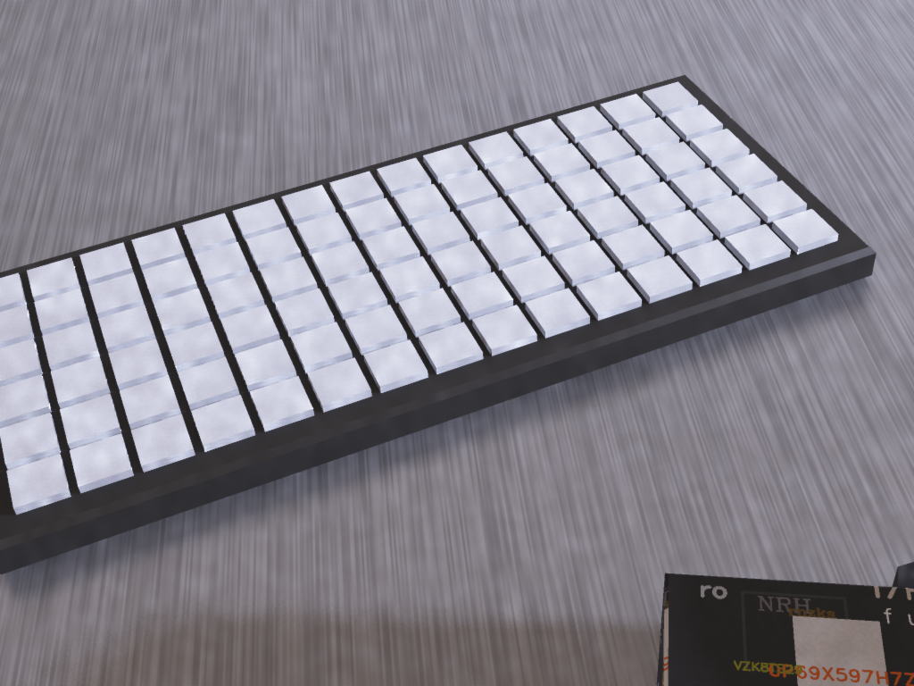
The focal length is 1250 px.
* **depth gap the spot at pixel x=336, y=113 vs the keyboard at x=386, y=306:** 12.0 centimetres
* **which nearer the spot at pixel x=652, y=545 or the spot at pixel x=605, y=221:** the spot at pixel x=652, y=545
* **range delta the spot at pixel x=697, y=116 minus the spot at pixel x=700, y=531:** 12.5 centimetres
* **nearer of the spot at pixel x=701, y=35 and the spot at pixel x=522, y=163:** the spot at pixel x=522, y=163
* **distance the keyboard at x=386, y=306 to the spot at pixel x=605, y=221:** 8.6 centimetres
